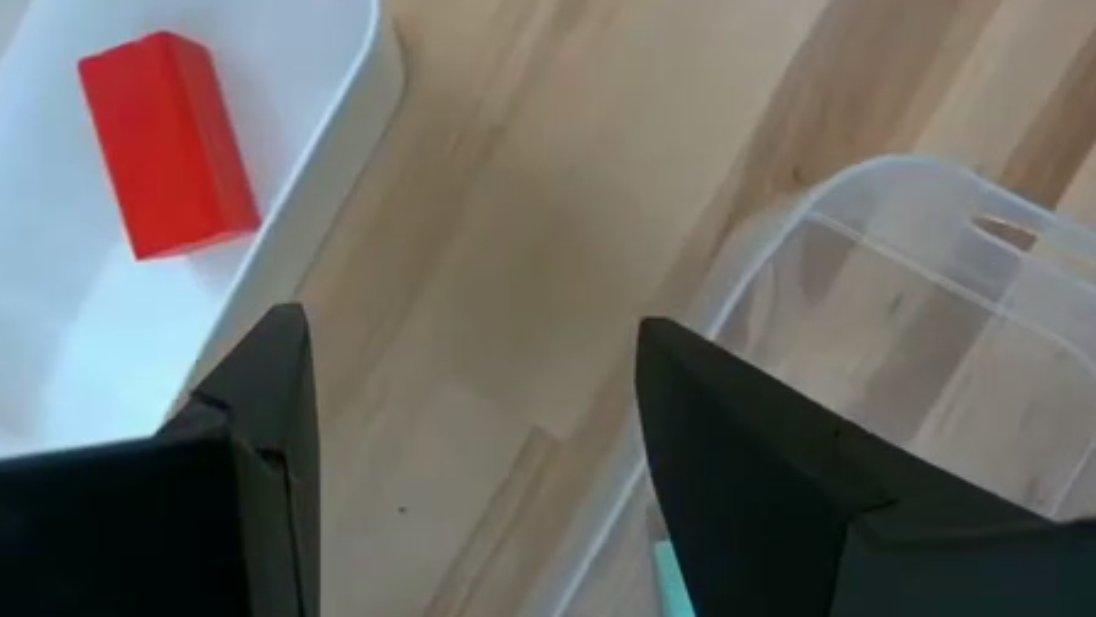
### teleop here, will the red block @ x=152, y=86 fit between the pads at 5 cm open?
yes

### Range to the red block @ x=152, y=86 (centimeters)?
About 22.4 cm.

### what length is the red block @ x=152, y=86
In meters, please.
I make the red block @ x=152, y=86 about 0.061 m.

